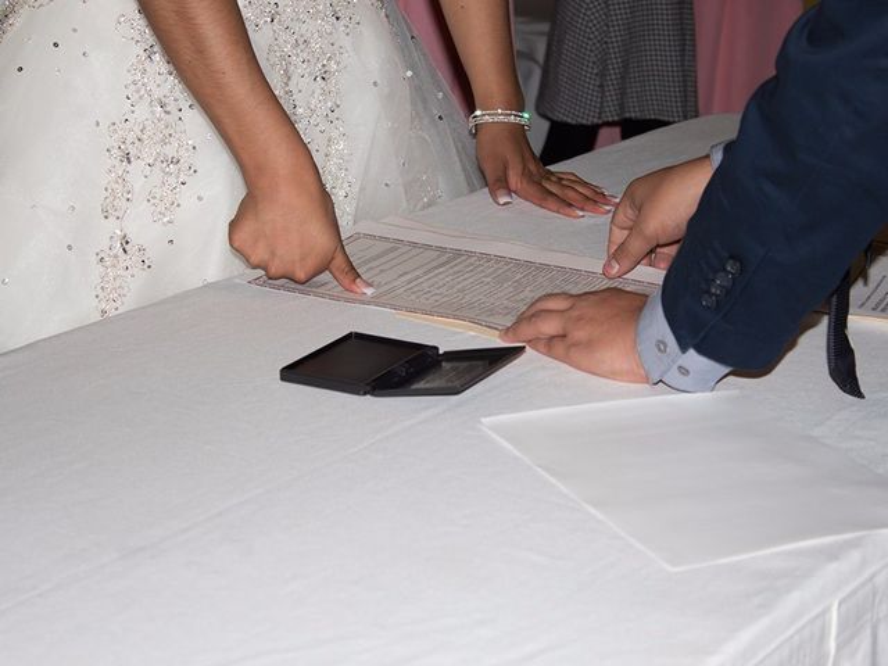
**Question:** which one is more distant the spot at pixel [153, 274] or the spot at pixel [794, 212]
**Answer:** The spot at pixel [153, 274].

**Question:** How far off is the silver bracelet at pixel [498, 118] from whoever took this picture? Report lengths in cm.
**Answer:** 209cm.

**Question:** What depth would a depth sensor at the camera report for the spot at pixel [111, 100]? Report lengths in cm.
**Answer:** 187cm.

**Question:** Quick one: depth of the spot at pixel [95, 366]? Report lengths in cm.
**Answer:** 157cm.

